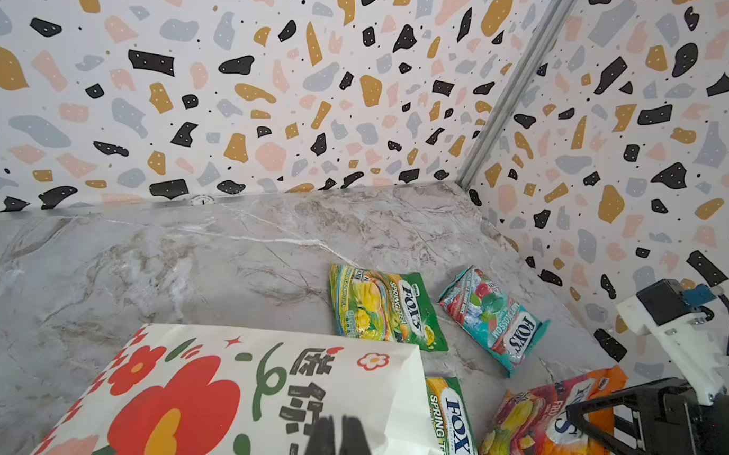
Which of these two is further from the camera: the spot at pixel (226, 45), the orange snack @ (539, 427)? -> spot at pixel (226, 45)
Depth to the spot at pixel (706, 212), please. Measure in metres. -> 0.565
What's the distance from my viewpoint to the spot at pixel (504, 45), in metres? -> 0.710
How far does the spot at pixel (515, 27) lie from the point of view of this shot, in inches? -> 27.2
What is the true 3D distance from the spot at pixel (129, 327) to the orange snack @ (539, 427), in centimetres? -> 47.7
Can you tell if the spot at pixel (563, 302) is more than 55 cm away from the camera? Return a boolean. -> True
